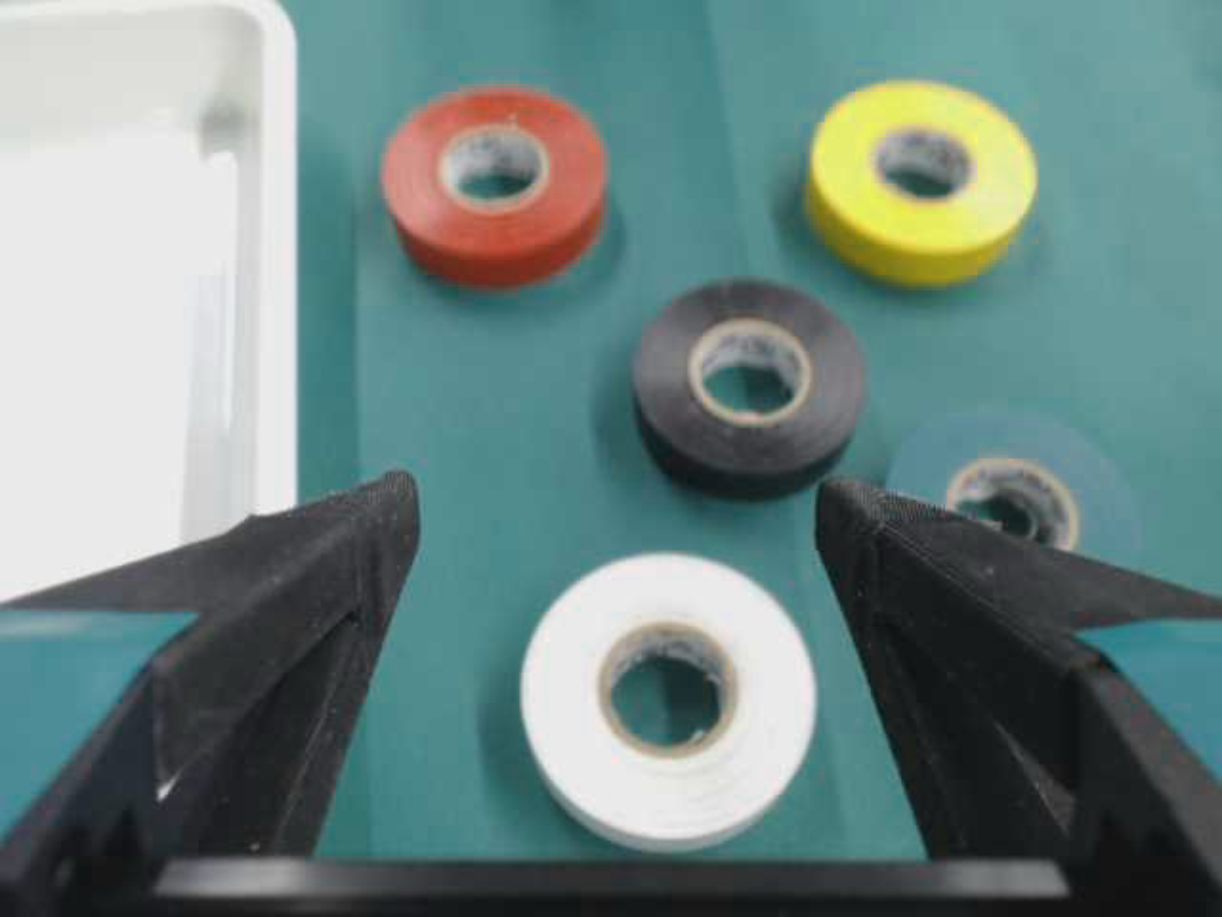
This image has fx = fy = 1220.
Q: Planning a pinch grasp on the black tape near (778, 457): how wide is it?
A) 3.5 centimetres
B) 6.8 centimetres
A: B
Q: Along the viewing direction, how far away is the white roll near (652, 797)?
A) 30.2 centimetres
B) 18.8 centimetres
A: A
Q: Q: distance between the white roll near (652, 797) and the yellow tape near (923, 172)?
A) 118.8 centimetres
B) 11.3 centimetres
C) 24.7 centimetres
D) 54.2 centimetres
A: C
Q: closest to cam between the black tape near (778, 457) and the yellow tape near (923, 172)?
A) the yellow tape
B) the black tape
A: B
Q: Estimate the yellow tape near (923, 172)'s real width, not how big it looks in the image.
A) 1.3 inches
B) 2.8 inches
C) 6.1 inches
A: B
